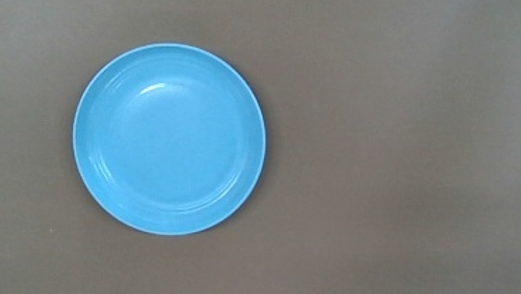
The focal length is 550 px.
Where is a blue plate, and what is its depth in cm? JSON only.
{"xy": [170, 127], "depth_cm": 57.5}
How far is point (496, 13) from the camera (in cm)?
56.0
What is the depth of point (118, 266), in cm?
60.7
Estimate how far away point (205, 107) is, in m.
0.571
